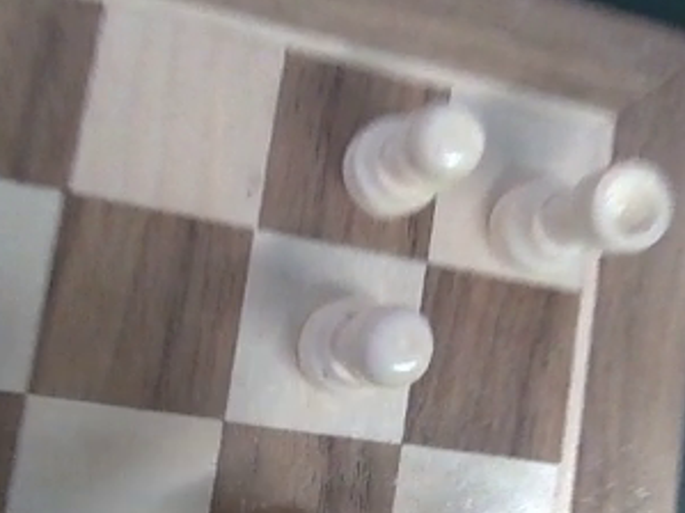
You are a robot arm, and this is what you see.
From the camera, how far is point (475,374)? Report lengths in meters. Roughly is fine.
0.15 m
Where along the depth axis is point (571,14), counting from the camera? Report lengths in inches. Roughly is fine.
7 in
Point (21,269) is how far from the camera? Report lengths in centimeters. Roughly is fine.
13 cm
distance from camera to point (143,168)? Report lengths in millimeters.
140 mm
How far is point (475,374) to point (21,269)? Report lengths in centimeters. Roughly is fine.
7 cm
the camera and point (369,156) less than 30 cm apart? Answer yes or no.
yes
